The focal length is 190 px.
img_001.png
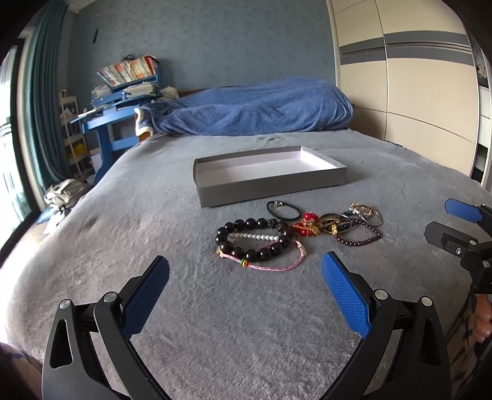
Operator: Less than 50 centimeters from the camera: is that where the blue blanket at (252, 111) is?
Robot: No.
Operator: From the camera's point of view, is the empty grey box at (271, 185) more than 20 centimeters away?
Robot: Yes.
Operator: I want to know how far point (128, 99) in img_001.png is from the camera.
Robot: 106.4 centimeters.
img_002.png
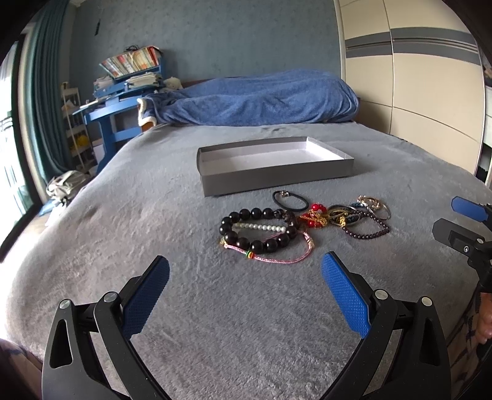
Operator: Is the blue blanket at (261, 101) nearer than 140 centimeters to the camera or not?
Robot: Yes.
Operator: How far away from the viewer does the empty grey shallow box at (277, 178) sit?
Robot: 30.1 centimeters.
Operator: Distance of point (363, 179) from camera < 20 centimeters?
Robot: No.
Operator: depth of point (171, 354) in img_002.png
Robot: 9.7 centimeters.
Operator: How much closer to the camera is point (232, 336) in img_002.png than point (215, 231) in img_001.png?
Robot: 13.5 centimeters.
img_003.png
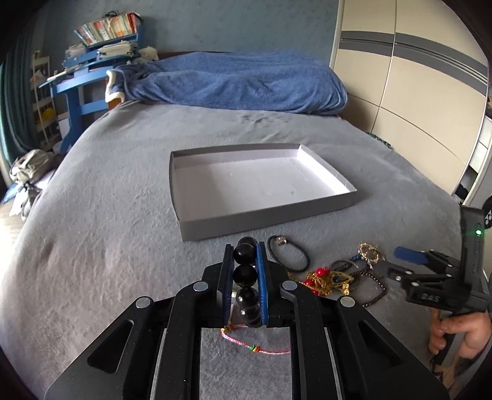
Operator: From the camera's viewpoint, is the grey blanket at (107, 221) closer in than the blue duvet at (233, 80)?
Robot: Yes.
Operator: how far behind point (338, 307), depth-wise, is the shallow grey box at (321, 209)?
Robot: 21.7 centimeters.
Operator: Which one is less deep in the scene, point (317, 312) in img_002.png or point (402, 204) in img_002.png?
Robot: Point (317, 312) in img_002.png.
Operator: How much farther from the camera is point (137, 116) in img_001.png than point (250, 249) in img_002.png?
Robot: 71.9 centimeters.
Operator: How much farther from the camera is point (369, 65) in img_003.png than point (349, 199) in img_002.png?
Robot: 82.2 centimeters.
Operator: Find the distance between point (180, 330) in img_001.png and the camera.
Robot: 12.4 centimeters.
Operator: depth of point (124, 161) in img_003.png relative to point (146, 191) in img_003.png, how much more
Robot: 6.5 centimeters.
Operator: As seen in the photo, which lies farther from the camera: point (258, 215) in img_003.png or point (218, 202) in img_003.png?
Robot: Point (218, 202) in img_003.png.
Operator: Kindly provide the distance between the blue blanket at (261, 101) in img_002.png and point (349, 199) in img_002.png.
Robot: 93.8 centimeters.
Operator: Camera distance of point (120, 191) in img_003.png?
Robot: 27.5 centimeters.
